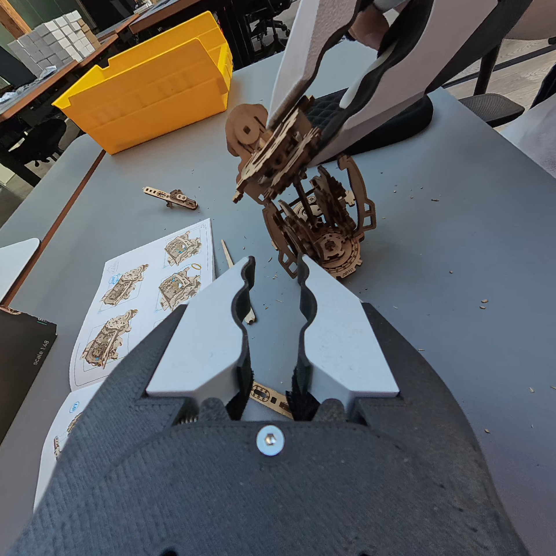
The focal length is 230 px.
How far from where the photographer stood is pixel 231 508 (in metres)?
0.041

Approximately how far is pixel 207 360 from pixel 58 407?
0.717 feet

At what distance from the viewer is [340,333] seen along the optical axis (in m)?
0.081

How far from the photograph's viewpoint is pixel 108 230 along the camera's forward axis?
1.067 feet

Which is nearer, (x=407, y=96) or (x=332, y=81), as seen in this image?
(x=407, y=96)

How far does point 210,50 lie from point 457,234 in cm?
62.1

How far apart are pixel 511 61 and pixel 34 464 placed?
2.570m

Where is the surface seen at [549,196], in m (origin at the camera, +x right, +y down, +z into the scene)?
(0.200, -0.060, 0.172)

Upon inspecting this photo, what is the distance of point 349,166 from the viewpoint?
13.8cm

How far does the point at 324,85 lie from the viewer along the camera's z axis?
1.225ft

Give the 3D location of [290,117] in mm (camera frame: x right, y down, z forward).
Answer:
(6, -74, 108)

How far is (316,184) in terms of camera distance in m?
0.155

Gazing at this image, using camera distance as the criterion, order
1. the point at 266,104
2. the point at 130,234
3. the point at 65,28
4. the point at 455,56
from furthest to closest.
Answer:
1. the point at 65,28
2. the point at 266,104
3. the point at 130,234
4. the point at 455,56

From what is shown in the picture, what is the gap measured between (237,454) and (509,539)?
0.050m

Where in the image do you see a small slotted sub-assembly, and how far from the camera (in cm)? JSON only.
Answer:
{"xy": [276, 159], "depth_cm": 11.1}

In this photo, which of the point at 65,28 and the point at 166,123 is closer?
the point at 166,123

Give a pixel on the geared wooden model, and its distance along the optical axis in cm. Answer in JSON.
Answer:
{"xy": [323, 228], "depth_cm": 17.1}

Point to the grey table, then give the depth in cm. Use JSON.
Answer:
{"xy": [436, 270], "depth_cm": 16.7}

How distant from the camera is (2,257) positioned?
14.37 inches

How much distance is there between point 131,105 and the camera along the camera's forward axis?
1.339 feet
